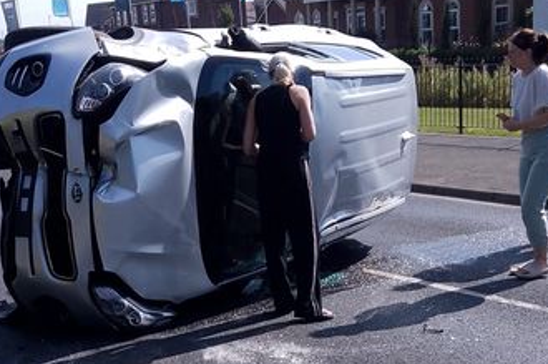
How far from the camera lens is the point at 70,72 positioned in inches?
199

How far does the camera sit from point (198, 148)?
5.45 m

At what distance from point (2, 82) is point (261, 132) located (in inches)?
68.9

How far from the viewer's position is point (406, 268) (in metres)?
7.19

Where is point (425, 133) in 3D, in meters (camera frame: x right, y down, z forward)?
(2.87, -0.92, 16.12)

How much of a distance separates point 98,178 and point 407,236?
4.15m

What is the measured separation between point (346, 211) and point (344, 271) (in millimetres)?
673

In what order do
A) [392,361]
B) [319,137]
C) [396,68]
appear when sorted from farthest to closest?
[396,68], [319,137], [392,361]

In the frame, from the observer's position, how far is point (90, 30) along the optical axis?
5334 millimetres

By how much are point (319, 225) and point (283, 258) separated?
0.64 m

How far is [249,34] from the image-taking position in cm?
624

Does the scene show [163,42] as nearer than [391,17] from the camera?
Yes

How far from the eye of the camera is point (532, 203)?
258 inches

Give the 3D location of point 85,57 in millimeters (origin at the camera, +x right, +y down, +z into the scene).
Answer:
(-1194, -792, 5125)

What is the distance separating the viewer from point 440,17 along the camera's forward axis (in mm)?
43865

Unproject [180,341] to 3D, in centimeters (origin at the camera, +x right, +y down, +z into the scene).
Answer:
(-63, 107, 553)

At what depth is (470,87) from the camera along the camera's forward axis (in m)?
20.1

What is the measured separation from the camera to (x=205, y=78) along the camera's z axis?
5.53m

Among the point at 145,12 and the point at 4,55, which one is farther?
the point at 145,12

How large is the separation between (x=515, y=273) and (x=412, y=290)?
0.86 m

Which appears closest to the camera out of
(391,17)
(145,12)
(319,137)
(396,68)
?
(319,137)

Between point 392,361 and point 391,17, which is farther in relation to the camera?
point 391,17

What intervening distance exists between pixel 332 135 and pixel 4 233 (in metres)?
2.56
